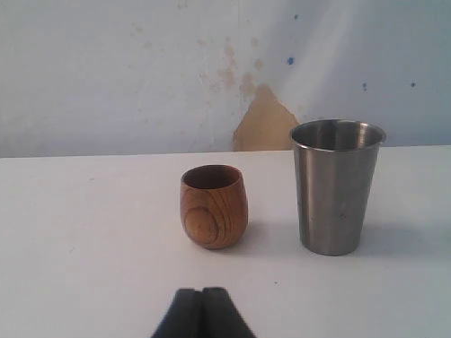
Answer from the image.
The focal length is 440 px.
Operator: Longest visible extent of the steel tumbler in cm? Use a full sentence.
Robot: A ruler laid along the steel tumbler would read about 13.6 cm.
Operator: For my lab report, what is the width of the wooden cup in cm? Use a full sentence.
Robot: The true width of the wooden cup is 6.9 cm.
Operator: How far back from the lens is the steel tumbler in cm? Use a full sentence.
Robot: The depth of the steel tumbler is 39.8 cm.
